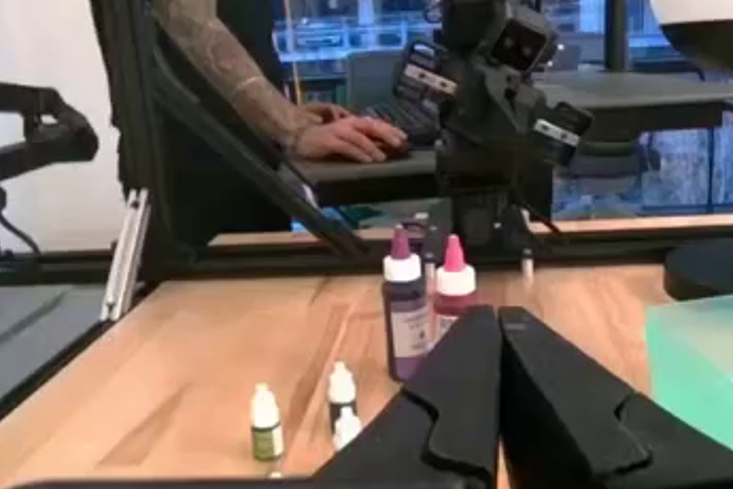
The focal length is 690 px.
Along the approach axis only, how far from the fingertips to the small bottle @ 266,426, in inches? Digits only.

10.3

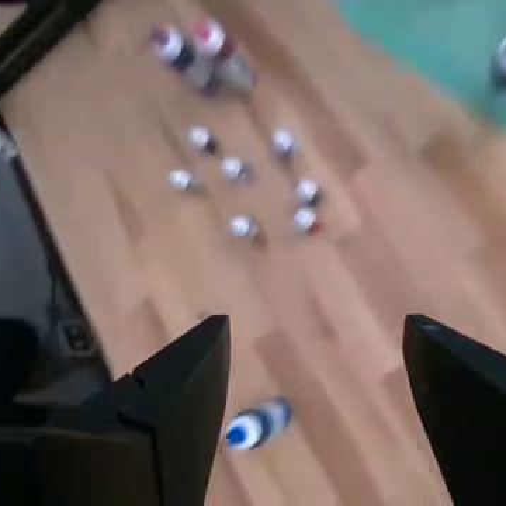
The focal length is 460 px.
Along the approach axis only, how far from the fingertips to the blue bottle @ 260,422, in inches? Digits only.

9.0

